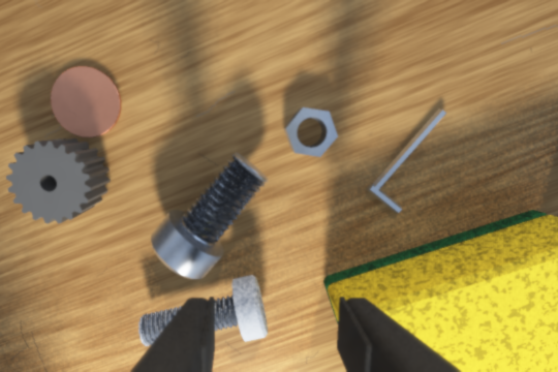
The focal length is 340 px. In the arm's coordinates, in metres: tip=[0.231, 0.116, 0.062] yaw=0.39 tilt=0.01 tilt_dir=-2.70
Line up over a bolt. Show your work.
Bolt: at (222, 311)
Going straight down, the gripper lands at: (268, 271)
Gap right in the picture ≈ -0.018 m
Gap up in the picture ≈ -0.009 m
Picture right, in the arm's axes = (cos(yaw), sin(yaw)) = (cos(0.39), sin(0.39)) = (0.925, 0.380)
Picture up, in the arm's axes = (-sin(yaw), cos(yaw)) = (-0.380, 0.925)
Move = gap right * picture right + gap up * picture up = -0.018 * (0.925, 0.380) + (-0.009) * (-0.380, 0.925) = (-0.013, -0.015) m
Target = tip + move = (0.231, 0.116) + (-0.013, -0.015) = (0.218, 0.101) m
Length of the move = sqrt((-0.013)^2 + (-0.015)^2) = 0.01985 m
Lined up to begin with (within 0.02 m)? 0.01985 < 0.02, so yes
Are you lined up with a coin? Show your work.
Coin: at (86, 101)
Going straight down, the gripper lands at: (268, 271)
Gap right in the picture ≈ -0.068 m
Gap up in the picture ≈ 0.067 m
Picture right, in the arm's axes = (cos(yaw), sin(yaw)) = (cos(0.39), sin(0.39)) = (0.925, 0.380)
Picture up, in the arm's axes = (-sin(yaw), cos(yaw)) = (-0.380, 0.925)
Move = gap right * picture right + gap up * picture up = -0.068 * (0.925, 0.380) + 0.067 * (-0.380, 0.925) = (-0.088, 0.036) m
Target = tip + move = (0.231, 0.116) + (-0.088, 0.036) = (0.143, 0.152) m
Length of the move = sqrt((-0.088)^2 + 0.036^2) = 0.095 m
Lined up (within 0.02 m)? 0.095 >= 0.02, so no
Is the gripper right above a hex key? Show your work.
Hex key: at (400, 160)
Going straight down, the gripper lands at: (268, 271)
Gap right in the picture ≈ 0.049 m
Gap up in the picture ≈ 0.046 m
Picture right, in the arm's axes = (cos(yaw), sin(yaw)) = (cos(0.39), sin(0.39)) = (0.925, 0.380)
Picture up, in the arm's axes = (-sin(yaw), cos(yaw)) = (-0.380, 0.925)
Move = gap right * picture right + gap up * picture up = 0.049 * (0.925, 0.380) + 0.046 * (-0.380, 0.925) = (0.028, 0.061) m
Target = tip + move = (0.231, 0.116) + (0.028, 0.061) = (0.259, 0.177) m
Length of the move = sqrt(0.028^2 + 0.061^2) = 0.067 m
Lined up (within 0.02 m)? 0.067 >= 0.02, so no
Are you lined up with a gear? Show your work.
Gear: at (67, 175)
Going straight down, the gripper lands at: (268, 271)
Gap right in the picture ≈ -0.069 m
Gap up in the picture ≈ 0.042 m
Picture right, in the arm's axes = (cos(yaw), sin(yaw)) = (cos(0.39), sin(0.39)) = (0.925, 0.380)
Picture up, in the arm's axes = (-sin(yaw), cos(yaw)) = (-0.380, 0.925)
Move = gap right * picture right + gap up * picture up = -0.069 * (0.925, 0.380) + 0.042 * (-0.380, 0.925) = (-0.080, 0.013) m
Target = tip + move = (0.231, 0.116) + (-0.080, 0.013) = (0.151, 0.129) m
Length of the move = sqrt((-0.080)^2 + 0.013^2) = 0.081 m
Lined up (within 0.02 m)? 0.081 >= 0.02, so no
